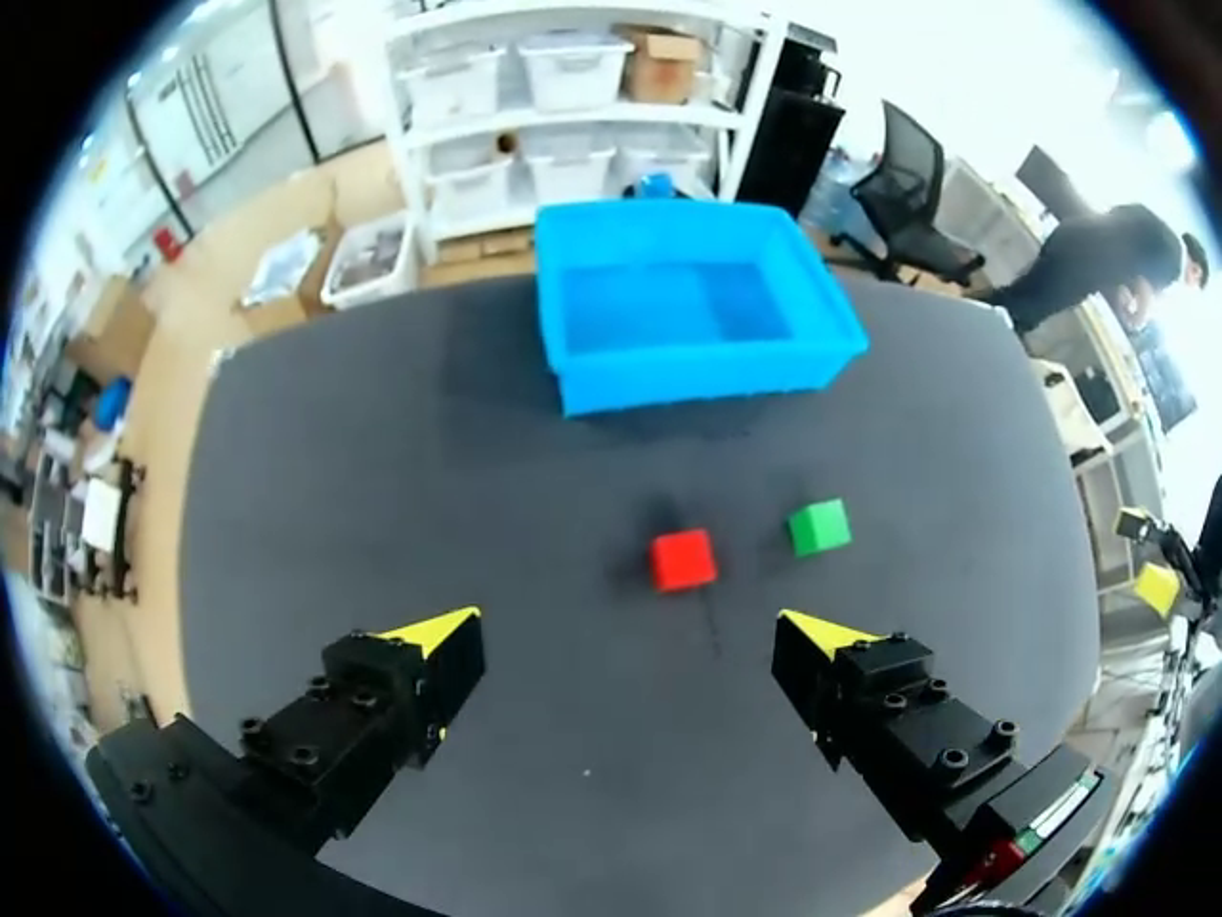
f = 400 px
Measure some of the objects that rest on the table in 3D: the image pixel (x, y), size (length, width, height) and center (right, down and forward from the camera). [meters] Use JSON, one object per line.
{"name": "green cube", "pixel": [818, 528], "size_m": [0.038, 0.033, 0.029], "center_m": [0.142, 0.049, 0.249]}
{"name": "blue plastic bin", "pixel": [644, 302], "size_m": [0.233, 0.176, 0.070], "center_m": [0.062, -0.130, 0.295]}

